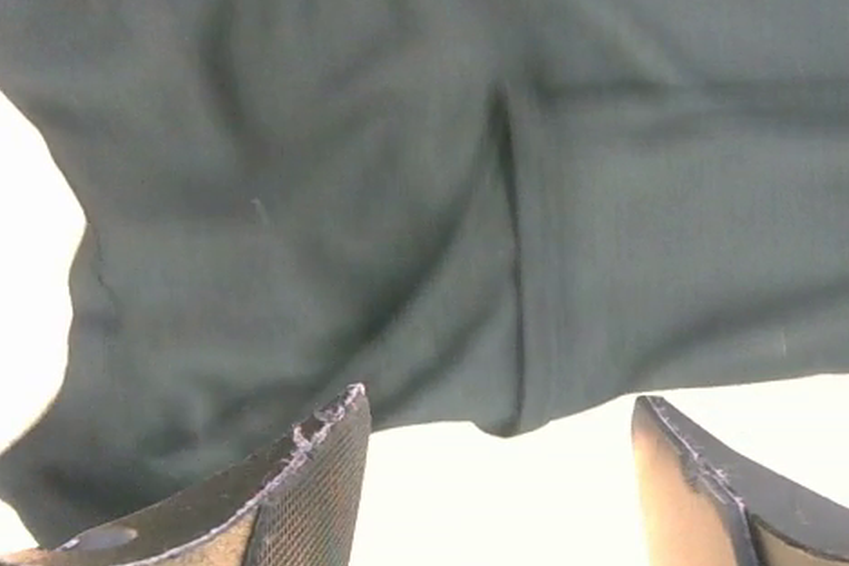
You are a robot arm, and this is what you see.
How much do the fingers need to go left or right to get in line with the black cloth at (528,153)?

0.007 m right.

How much does the wrist need to advance for the fingertips to be even with the black cloth at (528,153)?

Approximately 0.107 m.

